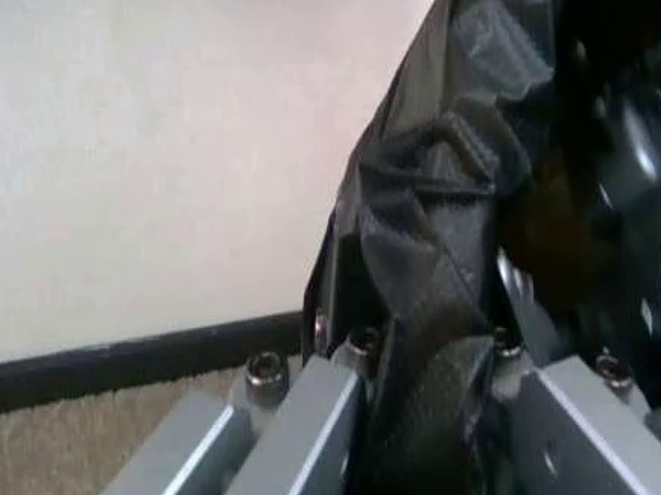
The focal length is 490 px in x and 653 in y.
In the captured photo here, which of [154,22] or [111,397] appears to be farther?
[111,397]

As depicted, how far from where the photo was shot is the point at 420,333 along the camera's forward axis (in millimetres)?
91

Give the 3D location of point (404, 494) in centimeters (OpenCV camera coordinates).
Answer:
(1.4, 3.4, 9.1)

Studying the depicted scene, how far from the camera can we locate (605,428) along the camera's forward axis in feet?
0.23

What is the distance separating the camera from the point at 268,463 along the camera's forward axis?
0.07 meters

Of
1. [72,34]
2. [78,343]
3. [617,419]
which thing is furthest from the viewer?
[78,343]

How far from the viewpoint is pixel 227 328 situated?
1.825 ft

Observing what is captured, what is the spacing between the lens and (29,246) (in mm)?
421

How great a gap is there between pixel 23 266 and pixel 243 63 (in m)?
0.23

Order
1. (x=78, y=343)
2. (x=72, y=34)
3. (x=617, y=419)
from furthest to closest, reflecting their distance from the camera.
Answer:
(x=78, y=343) → (x=72, y=34) → (x=617, y=419)

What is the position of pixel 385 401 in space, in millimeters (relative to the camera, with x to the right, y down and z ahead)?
(10, 21, 92)

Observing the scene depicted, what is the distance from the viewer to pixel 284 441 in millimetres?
76

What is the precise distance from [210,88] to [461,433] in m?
0.35

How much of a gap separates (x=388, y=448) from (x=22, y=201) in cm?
39.8

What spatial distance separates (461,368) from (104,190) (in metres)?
0.39

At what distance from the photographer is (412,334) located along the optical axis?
0.301 ft

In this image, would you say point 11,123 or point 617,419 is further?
point 11,123

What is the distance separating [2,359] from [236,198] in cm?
24.4

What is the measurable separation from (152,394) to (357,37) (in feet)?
1.18

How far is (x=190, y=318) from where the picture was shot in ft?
1.75

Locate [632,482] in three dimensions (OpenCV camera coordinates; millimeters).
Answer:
(40, 23, 64)

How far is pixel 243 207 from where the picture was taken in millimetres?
476

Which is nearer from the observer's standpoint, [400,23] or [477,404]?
[477,404]
